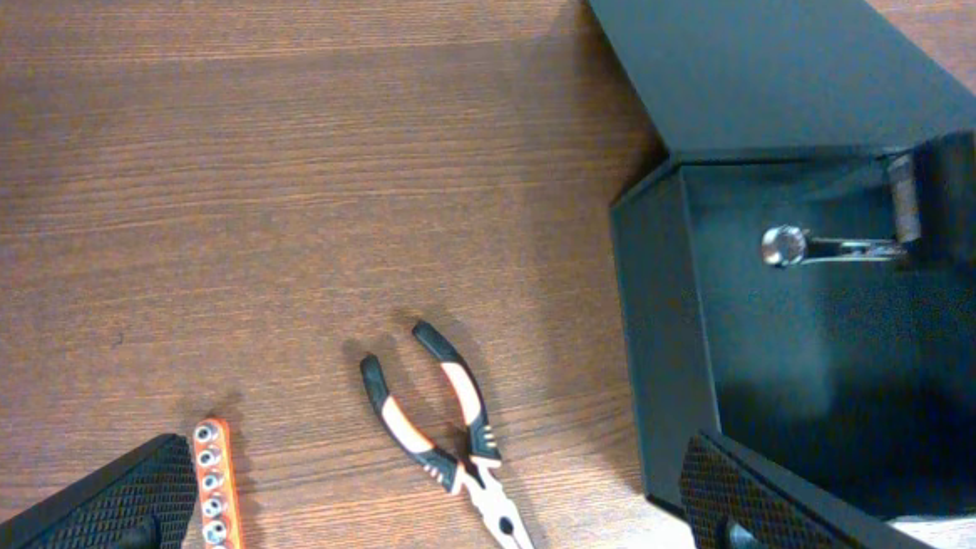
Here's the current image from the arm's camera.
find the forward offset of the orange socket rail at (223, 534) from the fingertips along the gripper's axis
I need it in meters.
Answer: 0.124 meters
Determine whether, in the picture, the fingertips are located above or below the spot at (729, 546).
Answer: above
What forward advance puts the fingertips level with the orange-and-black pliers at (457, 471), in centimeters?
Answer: 15.0 centimeters
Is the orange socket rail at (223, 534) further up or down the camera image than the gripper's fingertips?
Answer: down
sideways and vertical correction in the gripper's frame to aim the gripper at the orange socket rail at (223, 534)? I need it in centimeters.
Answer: 11.6 centimeters left / 18.1 centimeters down
